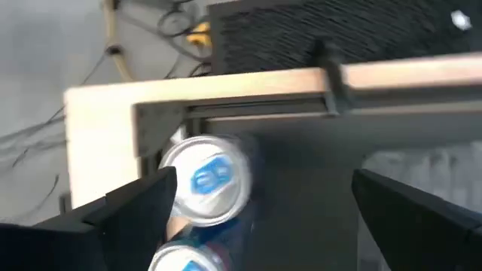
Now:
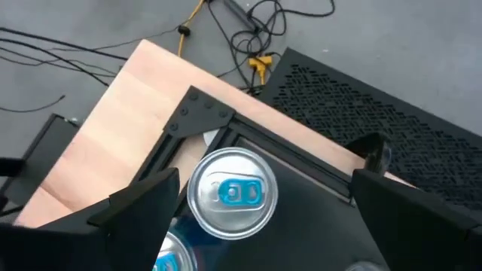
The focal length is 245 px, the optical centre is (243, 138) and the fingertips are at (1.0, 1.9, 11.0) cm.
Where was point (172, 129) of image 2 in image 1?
[143, 152]
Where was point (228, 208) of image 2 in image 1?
[210, 194]
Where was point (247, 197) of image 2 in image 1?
[218, 176]
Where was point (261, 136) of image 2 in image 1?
[221, 107]
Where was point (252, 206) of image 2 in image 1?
[226, 180]
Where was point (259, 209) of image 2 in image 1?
[237, 179]
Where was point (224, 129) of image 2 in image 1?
[185, 123]
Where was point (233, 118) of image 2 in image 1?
[188, 108]
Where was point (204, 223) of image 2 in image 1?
[200, 220]
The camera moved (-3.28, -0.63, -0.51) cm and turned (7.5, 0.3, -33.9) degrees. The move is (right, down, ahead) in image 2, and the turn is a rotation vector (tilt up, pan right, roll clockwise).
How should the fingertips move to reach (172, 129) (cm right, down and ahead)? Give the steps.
Same point in image 1: (143, 152)
Lens distortion: small
Without the rotation = (143, 152) rotated by (-7.5, -0.3, 33.9) degrees = (142, 124)
Parallax in x = 142 − 172 = -30 px
Pixels from centre = 142 − 243 = -101 px
Depth = (focal length × move right − pixels from centre × move ahead) / parallax = (245 × (-3.28) − (-101) × (-0.51)) / (-30) = (-803.6 − 51.51) / (-30) = -855.11 / (-30) = 28.5 cm
Right of the camera = (x − centre x) × depth / focal length = (172 − 243) × 28.5 / 245 = -8.3 cm
Down from the camera = (y − centre y) × depth / focal length = (129 − 138) × 28.5 / 245 = -1.0 cm
From the fingertips = (right, down, depth) − fingertips = (-8.3, -1.0, 28.5) − (1.0, 1.9, 11.0) = (-9.3, -2.9, 17.5) cm
Between the fingers? no
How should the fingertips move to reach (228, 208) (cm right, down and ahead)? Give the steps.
Same point in image 1: (210, 194)
Lens distortion: small
Without the rotation = (210, 194) rotated by (-7.5, -0.3, 33.9) degrees = (172, 197)
Parallax in x = 172 − 228 = -56 px
Pixels from centre = 172 − 243 = -71 px
Depth = (focal length × move right − pixels from centre × move ahead) / parallax = (245 × (-3.28) − (-71) × (-0.51)) / (-56) = (-803.6 − 36.21) / (-56) = -839.81 / (-56) = 15.0 cm
Right of the camera = (x − centre x) × depth / focal length = (228 − 243) × 15.0 / 245 = -0.9 cm
Down from the camera = (y − centre y) × depth / focal length = (208 − 138) × 15.0 / 245 = 4.3 cm
From the fingertips = (right, down, depth) − fingertips = (-0.9, 4.3, 15.0) − (1.0, 1.9, 11.0) = (-1.9, 2.4, 4.0) cm
Between the fingers? no
